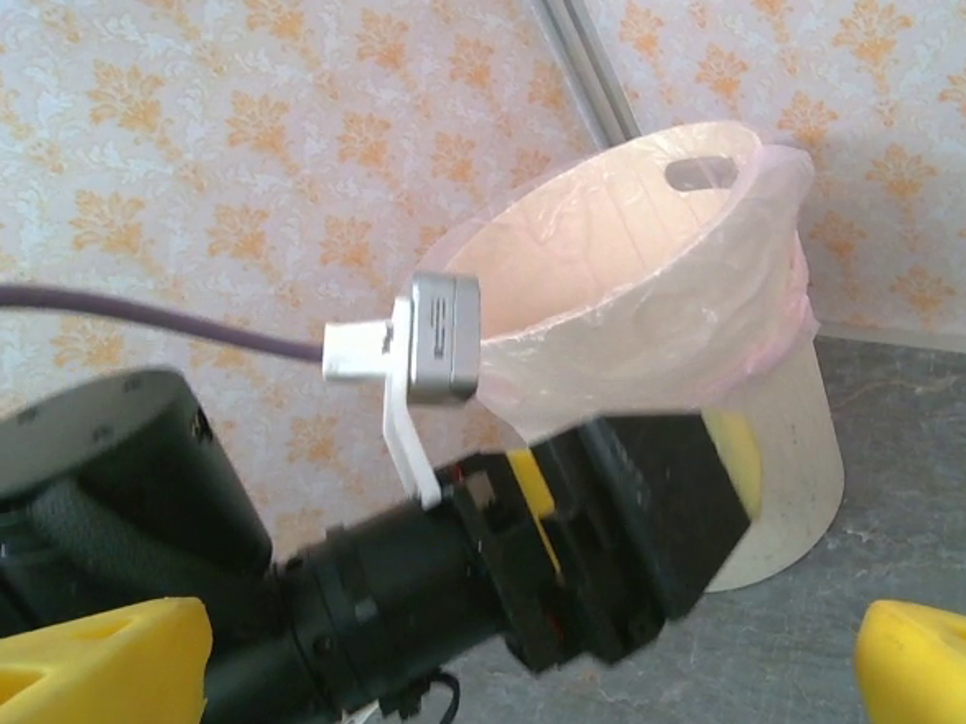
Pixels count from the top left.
To reach the lined cream bin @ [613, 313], the hand has to go right.
